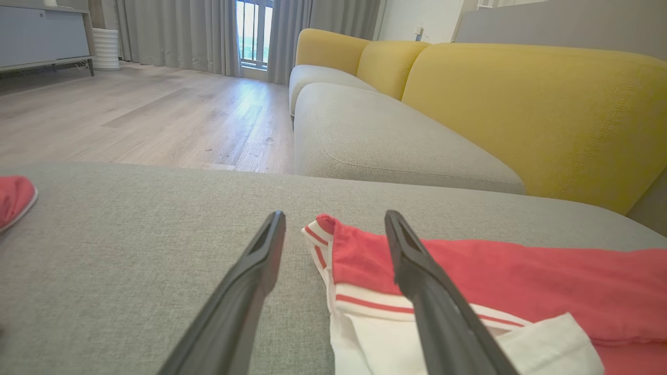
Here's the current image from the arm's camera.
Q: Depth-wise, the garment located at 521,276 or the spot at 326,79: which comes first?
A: Closer: the garment located at 521,276
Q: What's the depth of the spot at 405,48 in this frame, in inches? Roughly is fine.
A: The depth is 60 in.
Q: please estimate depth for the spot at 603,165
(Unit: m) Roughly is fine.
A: About 0.57 m.
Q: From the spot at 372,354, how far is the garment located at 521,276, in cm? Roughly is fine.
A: Approximately 14 cm.
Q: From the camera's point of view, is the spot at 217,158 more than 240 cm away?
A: no
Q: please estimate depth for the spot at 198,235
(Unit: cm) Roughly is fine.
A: 21 cm or so.
